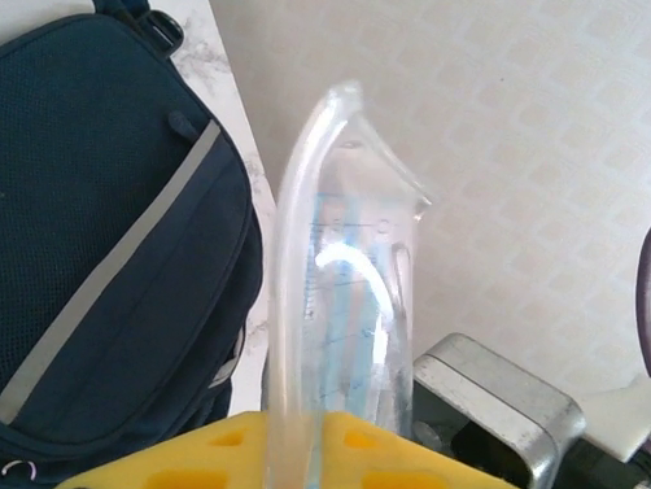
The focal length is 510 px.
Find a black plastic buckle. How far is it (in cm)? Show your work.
Position in the image: (160, 26)
Opposite edges: (149, 12), (177, 49)
Size in the image = √((177 − 149)² + (49 − 12)²) = 46 px
True size ≈ 3.0 cm
Distance from the camera = focal length × true size / size in the image = 510 × 3.0 / 46 = 33.3 cm
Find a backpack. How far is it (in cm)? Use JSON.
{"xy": [68, 239], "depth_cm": 23.7}
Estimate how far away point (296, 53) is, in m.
0.622
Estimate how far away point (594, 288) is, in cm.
62.3
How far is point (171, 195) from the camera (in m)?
0.282
